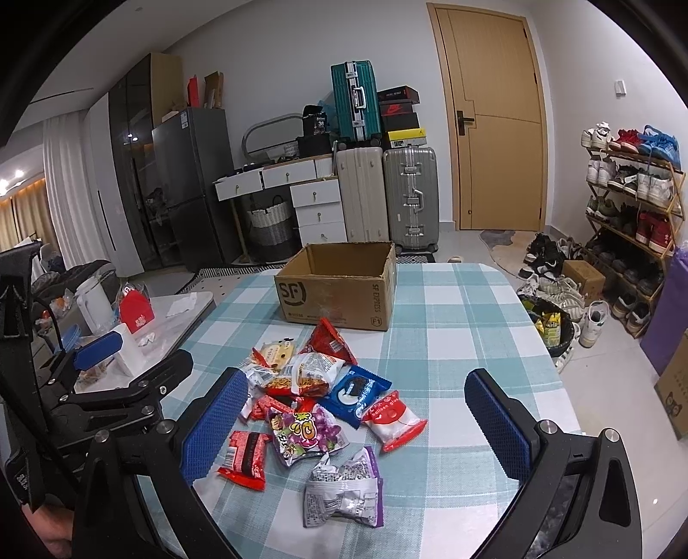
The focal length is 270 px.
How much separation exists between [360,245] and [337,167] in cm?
183.8

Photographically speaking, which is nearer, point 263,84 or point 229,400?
point 229,400

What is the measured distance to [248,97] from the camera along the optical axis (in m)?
2.15

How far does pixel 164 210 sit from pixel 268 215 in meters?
1.27

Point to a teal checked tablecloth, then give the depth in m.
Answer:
[452,344], 0.437 m

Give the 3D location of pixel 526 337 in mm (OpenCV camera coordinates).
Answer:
(317, 73, 416)

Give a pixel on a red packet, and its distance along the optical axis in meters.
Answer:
(245,458), 0.261 meters

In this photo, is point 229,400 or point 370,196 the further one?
point 370,196

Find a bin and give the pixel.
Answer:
(553, 327)

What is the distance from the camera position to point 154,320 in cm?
83.6

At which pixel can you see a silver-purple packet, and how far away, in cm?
(344,488), 20.4 cm

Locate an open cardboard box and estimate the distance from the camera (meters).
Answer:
(340,286), 0.460 meters

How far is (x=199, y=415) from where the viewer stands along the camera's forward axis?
0.234 feet

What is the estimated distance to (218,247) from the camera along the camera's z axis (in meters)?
2.39

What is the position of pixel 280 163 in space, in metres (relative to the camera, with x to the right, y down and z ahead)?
(-0.679, -1.210, 2.100)

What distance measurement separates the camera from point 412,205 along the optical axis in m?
2.26

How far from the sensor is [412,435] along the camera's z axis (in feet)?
0.95

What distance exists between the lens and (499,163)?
2.52 metres

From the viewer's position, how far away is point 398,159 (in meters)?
2.06

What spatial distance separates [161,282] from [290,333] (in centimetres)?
277.0

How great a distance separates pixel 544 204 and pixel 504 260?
1500mm

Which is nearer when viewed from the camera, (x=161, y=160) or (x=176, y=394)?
(x=176, y=394)
